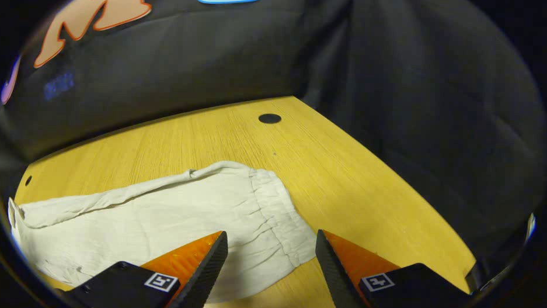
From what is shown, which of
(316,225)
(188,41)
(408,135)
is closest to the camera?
(316,225)

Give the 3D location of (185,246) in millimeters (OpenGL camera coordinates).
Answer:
(-61, -73, -105)

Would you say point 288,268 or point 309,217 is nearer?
point 288,268

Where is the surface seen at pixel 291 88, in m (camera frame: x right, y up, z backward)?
(0.057, 0.233, -0.554)

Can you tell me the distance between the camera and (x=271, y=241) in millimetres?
177

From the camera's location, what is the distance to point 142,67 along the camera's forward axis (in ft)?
1.02

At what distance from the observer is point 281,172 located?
0.921ft

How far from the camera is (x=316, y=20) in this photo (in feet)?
1.27

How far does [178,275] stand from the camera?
2.71 inches

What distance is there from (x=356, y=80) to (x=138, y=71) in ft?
2.09

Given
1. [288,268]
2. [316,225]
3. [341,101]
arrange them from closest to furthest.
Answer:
[288,268], [316,225], [341,101]

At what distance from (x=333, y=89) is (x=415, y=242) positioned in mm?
579

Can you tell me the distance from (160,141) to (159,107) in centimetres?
13.6

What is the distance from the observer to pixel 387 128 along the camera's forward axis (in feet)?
1.63

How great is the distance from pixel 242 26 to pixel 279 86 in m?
0.24

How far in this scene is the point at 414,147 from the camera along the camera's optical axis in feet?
1.42

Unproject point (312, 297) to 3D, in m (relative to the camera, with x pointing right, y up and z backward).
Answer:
(0.036, -0.150, -0.121)

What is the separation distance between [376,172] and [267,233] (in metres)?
0.21

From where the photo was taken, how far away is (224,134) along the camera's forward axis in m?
0.38

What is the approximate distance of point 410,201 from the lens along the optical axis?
0.22 meters

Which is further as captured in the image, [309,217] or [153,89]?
[153,89]

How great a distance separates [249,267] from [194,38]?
19.29 inches

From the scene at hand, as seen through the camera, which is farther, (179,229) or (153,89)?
(153,89)
